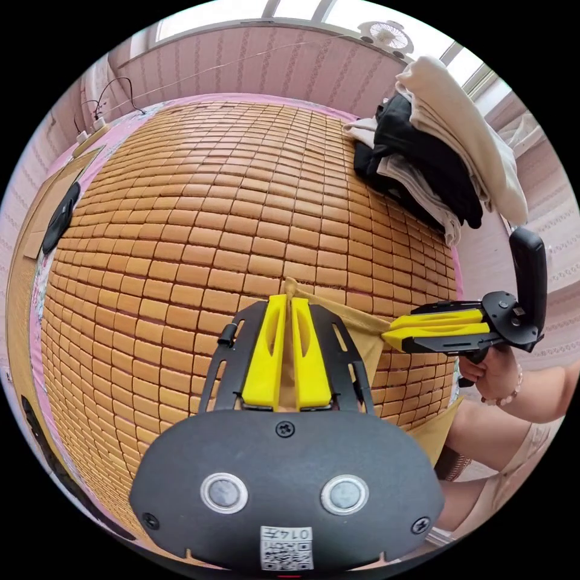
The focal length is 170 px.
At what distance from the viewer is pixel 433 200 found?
221 mm

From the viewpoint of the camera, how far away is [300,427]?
4.6 cm

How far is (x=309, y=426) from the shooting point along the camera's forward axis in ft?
0.151

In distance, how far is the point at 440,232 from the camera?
0.254m

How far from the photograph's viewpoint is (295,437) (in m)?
0.043
